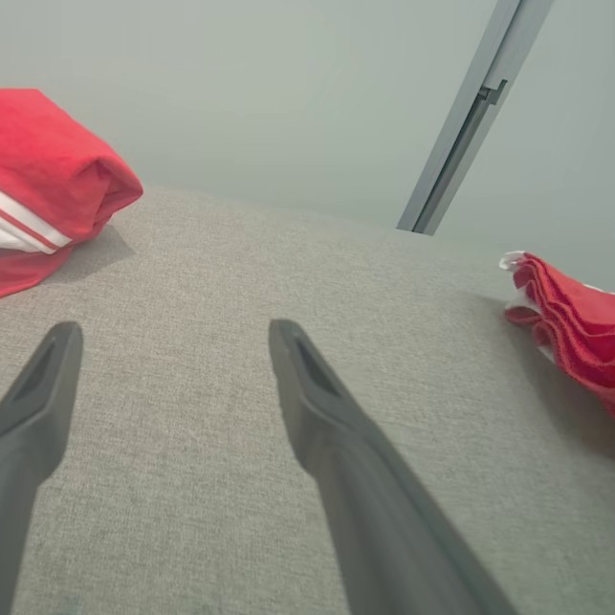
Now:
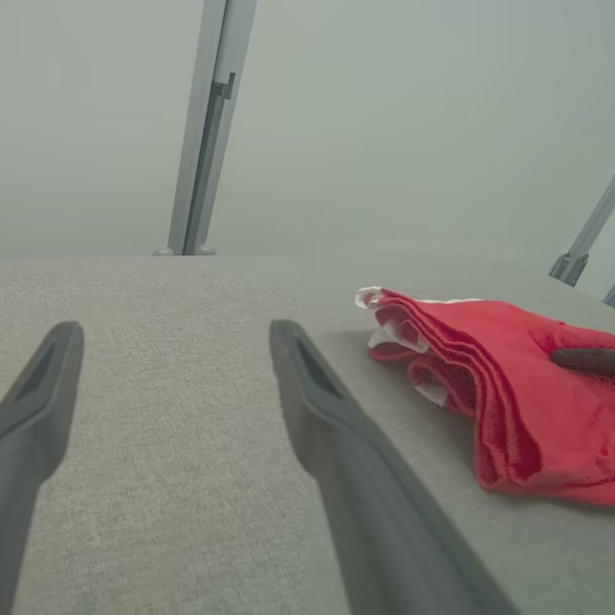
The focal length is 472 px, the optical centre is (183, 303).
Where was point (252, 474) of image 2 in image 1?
[496, 373]
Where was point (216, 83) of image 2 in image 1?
[485, 88]
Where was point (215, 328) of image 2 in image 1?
[466, 282]
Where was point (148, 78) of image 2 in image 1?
[420, 75]
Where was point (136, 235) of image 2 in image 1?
[368, 217]
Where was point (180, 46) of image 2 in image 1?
[459, 48]
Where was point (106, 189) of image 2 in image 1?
[353, 171]
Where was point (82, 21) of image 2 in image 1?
[375, 20]
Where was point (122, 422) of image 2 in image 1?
[397, 316]
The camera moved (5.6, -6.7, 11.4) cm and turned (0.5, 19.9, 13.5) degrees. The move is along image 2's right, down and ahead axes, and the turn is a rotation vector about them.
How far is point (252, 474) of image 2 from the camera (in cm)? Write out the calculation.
Same point in image 1: (496, 373)
Lens distortion: small
Corrected for the turn = (496, 373) rotated by (-0.5, -19.9, -13.5) degrees = (306, 320)
Shift in y = 320 - 474 = -154 px
Pixels from centre = 320 - 303 = 17 px
Depth = (focal length · move down - pixels from centre · move ahead) / shift = (472 · (-6.7) - 17 · 11.4) / (-154) = (-3162.4 - 193.8) / (-154) = -3356.2 / (-154) = 21.8 cm
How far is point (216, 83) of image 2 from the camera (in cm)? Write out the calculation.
Same point in image 1: (485, 88)
Lens distortion: too large to triangulate
Depth ≈ 64.9 cm
